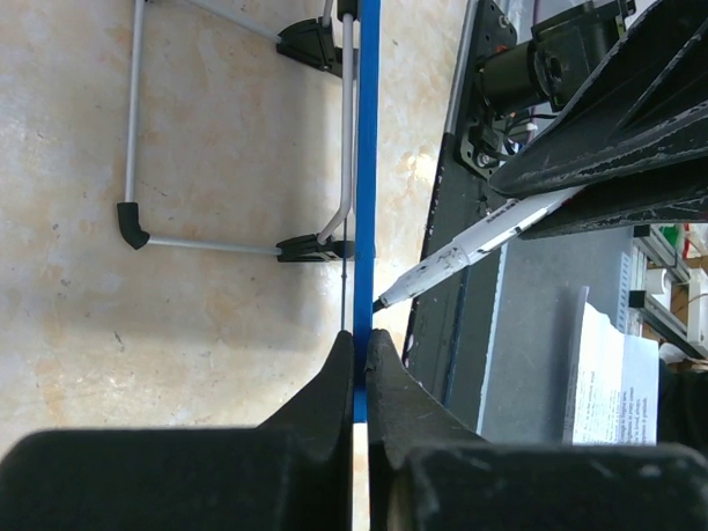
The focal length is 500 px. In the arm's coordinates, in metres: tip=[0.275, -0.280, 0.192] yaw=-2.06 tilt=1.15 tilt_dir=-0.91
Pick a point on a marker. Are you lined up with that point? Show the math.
Marker: pixel (510, 220)
Going straight down, the gripper lands at: (152, 338)
Gap right in the image ≈ 0.029 m
Gap up in the image ≈ 0.036 m
Image right, in the arm's axes = (cos(yaw), sin(yaw)) = (cos(-2.06), sin(-2.06)) = (-0.470, -0.883)
Image up, in the arm's axes = (-sin(yaw), cos(yaw)) = (0.883, -0.470)
Move = gap right · image right + gap up · image up = 0.029 · (-0.470, -0.883) + 0.036 · (0.883, -0.470) = (0.018, -0.043) m
Target = tip + move = (0.275, -0.280) + (0.018, -0.043) = (0.293, -0.323) m
Length of the move = √(0.018² + (-0.043)²) = 0.047 m
Lined up (within 0.02 m)? 0.047 ≥ 0.02, so no
